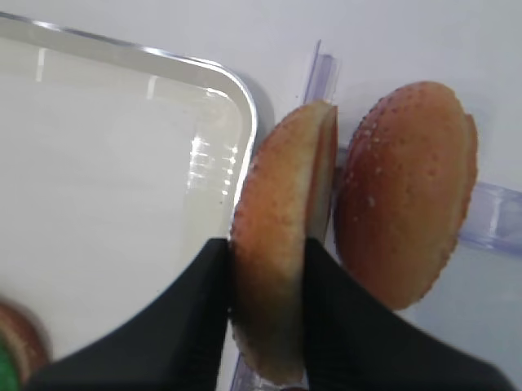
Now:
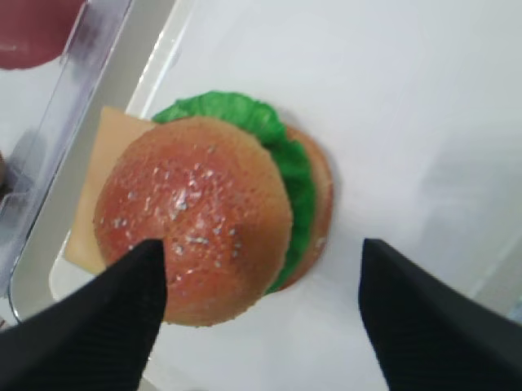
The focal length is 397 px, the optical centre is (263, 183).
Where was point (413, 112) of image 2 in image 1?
[79, 259]
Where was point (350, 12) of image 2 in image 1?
[2, 188]
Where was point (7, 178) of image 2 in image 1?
out of view
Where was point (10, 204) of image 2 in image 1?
out of view
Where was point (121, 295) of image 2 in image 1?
on the gripper
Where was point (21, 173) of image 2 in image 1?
out of view
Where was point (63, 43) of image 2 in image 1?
out of view
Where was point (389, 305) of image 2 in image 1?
on the gripper
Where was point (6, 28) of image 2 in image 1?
out of view
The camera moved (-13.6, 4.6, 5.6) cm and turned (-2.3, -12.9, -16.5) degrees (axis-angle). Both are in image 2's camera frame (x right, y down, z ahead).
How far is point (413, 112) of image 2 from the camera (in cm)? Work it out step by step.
Same point in image 1: (79, 259)
Lens distortion: small
Corrected for the turn = (79, 259) rotated by (2.3, 12.9, 16.5) degrees = (168, 199)
Disparity in x = 168 - 413 = -245 px
Pixels from centre = 168 - 263 = -95 px
Depth = (focal length * move right - pixels from centre * move ahead) / disparity = (397 * (-13.6) - (-95) * 5.6) / (-245) = (-5399.2 - (-532)) / (-245) = -4867.2 / (-245) = 19.9 cm
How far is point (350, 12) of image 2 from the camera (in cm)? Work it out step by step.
Same point in image 1: (2, 188)
Lens distortion: small
Corrected for the turn = (2, 188) rotated by (2.3, 12.9, 16.5) degrees = (124, 118)
Disparity in x = 124 - 350 = -226 px
Pixels from centre = 124 - 263 = -139 px
Depth = (focal length * move right - pixels from centre * move ahead) / disparity = (397 * (-13.6) - (-139) * 5.6) / (-226) = (-5399.2 - (-778.4)) / (-226) = -4620.8 / (-226) = 20.4 cm
